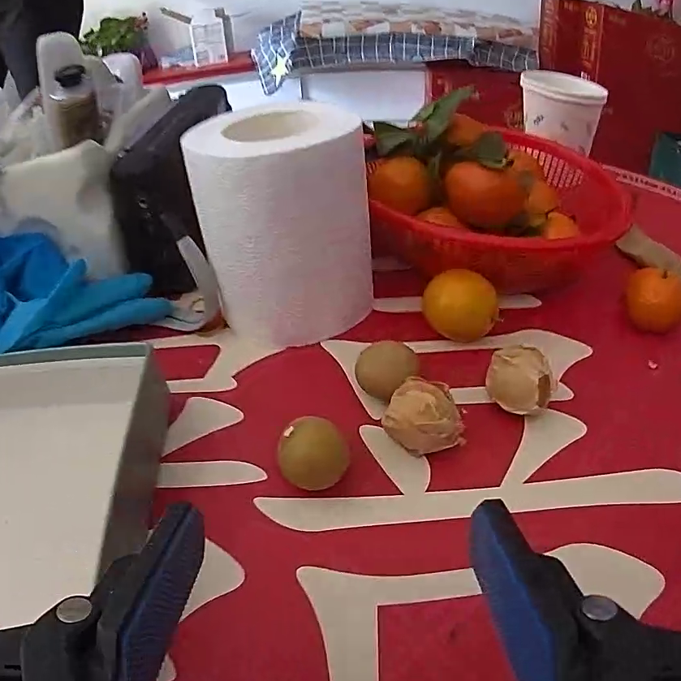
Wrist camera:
1. Determine whether the paper towel roll at [285, 219] is narrower than 2.3 inches. Return a boolean.
False
2. From where this photo was taken, how far away is the tangerine at [657, 298] (inches)? No need to be exact. Leave out the unit.
9
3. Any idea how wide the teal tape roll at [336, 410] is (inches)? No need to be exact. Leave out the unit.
Can't see any teal tape roll
